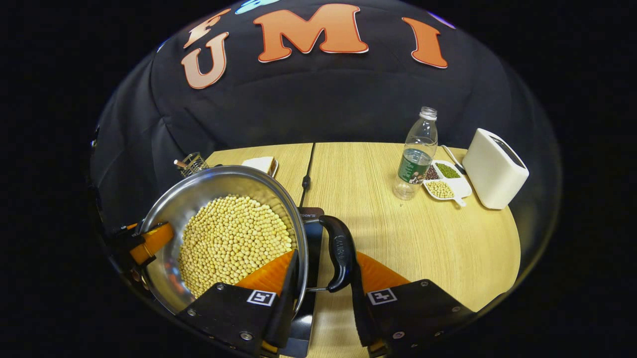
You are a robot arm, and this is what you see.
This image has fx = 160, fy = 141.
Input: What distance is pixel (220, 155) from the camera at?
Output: 69.9 centimeters
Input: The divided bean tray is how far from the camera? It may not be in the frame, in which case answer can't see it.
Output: 35.5 centimeters
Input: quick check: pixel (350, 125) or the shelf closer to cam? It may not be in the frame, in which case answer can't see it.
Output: can't see it
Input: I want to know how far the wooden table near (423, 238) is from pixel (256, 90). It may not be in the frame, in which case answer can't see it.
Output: 77.7 centimeters
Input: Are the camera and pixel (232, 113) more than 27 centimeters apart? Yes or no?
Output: yes
